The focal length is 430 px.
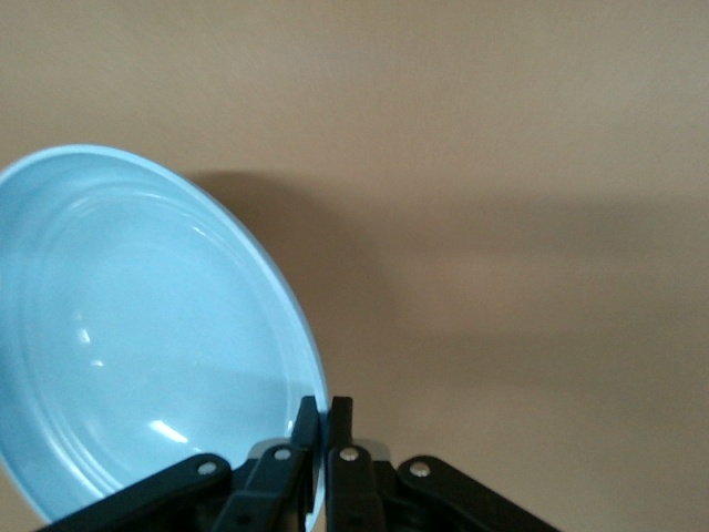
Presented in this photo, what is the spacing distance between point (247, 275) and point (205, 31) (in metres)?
0.125

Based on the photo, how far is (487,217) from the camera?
0.766 ft

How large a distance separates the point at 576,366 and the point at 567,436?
1.99 inches

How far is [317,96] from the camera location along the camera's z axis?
0.219 m

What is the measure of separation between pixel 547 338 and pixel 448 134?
133 mm

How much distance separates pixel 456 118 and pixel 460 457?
21.1 centimetres

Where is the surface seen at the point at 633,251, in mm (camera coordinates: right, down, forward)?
(153, -9, 235)

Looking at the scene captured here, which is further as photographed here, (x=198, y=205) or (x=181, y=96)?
(x=181, y=96)

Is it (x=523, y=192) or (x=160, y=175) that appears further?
(x=523, y=192)

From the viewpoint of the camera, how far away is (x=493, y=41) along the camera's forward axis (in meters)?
0.208

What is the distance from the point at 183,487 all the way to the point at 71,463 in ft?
0.583

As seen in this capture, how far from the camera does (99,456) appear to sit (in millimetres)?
233

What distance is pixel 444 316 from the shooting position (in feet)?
0.825

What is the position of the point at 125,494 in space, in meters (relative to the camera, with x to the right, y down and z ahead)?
(-0.055, 0.054, 0.100)

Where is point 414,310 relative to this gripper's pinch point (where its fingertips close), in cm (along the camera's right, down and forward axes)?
(4.4, -3.5, 8.7)

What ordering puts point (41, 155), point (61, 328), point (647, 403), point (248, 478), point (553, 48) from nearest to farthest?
point (248, 478)
point (41, 155)
point (553, 48)
point (61, 328)
point (647, 403)

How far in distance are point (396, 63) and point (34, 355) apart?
0.801ft

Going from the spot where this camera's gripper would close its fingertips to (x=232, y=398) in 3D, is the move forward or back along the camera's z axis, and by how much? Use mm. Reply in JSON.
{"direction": "forward", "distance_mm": 57}

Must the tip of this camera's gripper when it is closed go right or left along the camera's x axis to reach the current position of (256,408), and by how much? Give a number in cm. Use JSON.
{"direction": "left", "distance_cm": 4.0}

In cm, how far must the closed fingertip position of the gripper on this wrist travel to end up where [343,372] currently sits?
10.1

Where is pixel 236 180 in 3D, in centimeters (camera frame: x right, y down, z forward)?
(-6.6, -4.8, 23.3)

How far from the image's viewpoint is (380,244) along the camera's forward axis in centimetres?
24.0

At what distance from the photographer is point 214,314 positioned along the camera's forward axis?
0.697ft

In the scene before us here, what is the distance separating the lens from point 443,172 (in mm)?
227

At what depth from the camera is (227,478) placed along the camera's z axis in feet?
0.361

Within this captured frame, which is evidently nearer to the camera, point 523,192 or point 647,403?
point 523,192

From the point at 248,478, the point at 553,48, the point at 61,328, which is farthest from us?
the point at 61,328
